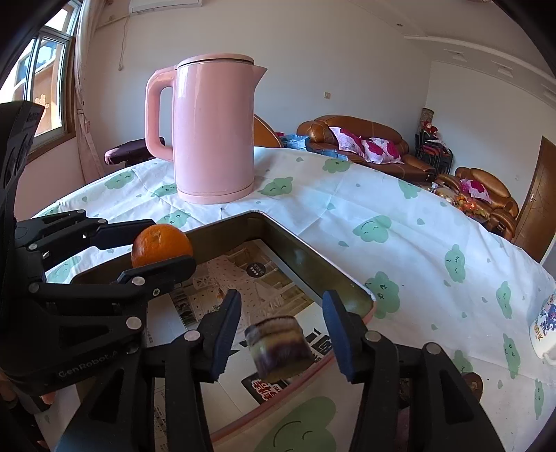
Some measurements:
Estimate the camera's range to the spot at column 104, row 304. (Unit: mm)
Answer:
It's about 69 millimetres away.
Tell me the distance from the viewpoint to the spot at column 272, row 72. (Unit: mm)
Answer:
Roughly 1903 millimetres from the viewpoint.
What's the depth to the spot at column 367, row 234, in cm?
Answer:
About 28.1 centimetres.
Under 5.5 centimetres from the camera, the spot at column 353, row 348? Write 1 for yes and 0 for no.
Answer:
0
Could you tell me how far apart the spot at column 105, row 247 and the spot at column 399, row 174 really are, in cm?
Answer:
Somewhere around 276.8 centimetres.
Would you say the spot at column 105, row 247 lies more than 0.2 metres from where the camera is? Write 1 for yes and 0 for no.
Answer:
0
